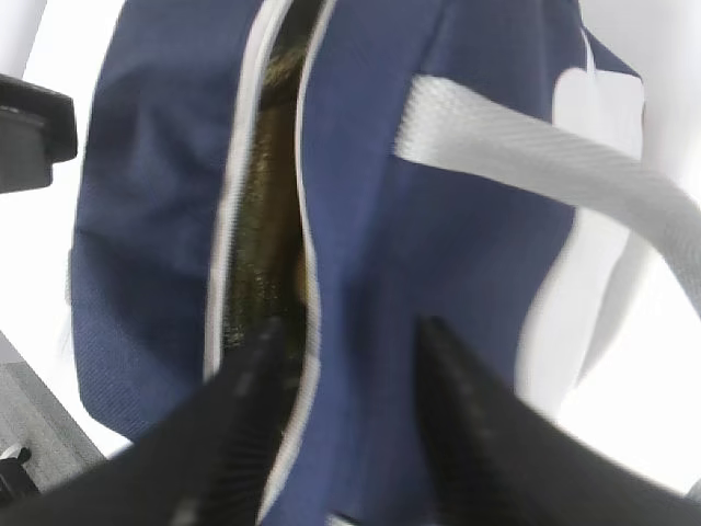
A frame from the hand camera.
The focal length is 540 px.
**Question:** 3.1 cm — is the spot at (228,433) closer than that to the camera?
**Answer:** nope

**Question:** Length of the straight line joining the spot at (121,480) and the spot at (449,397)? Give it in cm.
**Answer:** 5.1

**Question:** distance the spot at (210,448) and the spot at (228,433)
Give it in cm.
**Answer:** 0.4

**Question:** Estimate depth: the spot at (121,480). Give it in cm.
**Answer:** 6.4

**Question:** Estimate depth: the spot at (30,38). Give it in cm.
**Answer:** 69.3

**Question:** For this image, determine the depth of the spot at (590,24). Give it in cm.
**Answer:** 31.4

